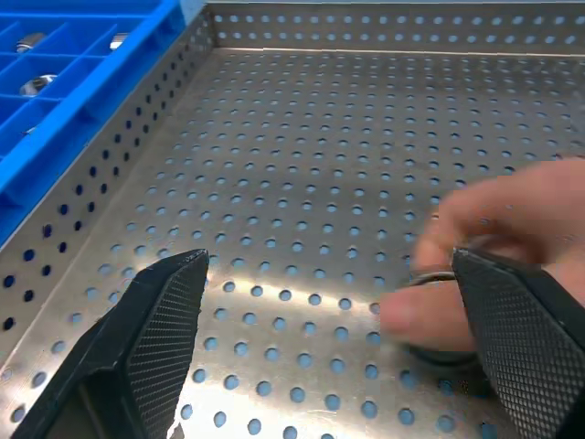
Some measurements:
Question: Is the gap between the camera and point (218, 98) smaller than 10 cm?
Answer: No.

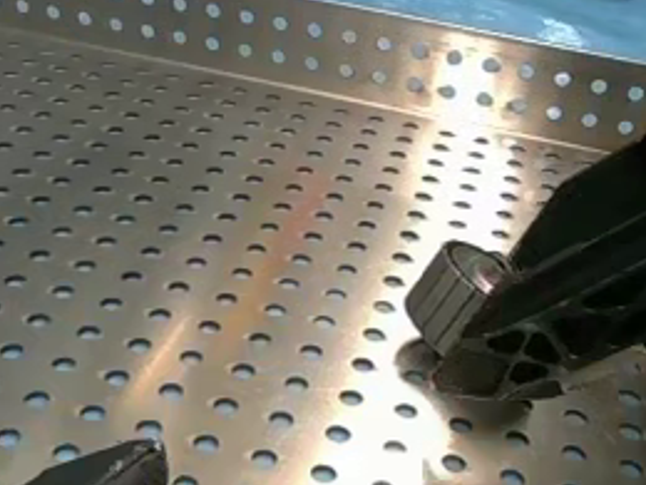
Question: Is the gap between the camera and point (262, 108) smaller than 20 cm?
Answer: No.

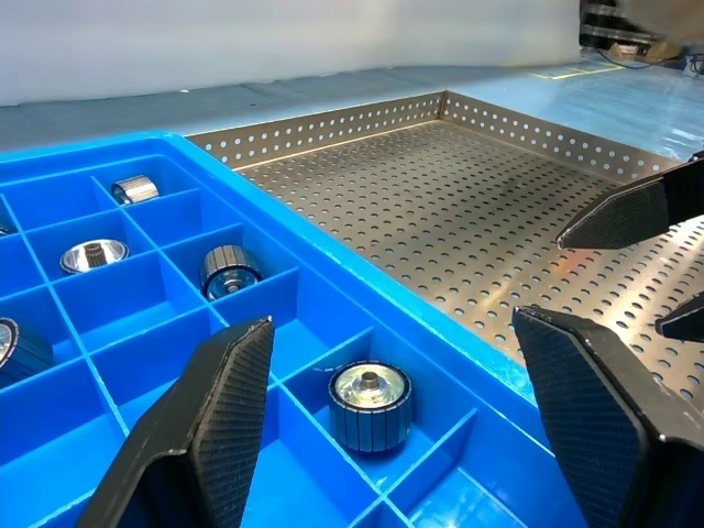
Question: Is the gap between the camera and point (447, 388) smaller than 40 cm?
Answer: Yes.

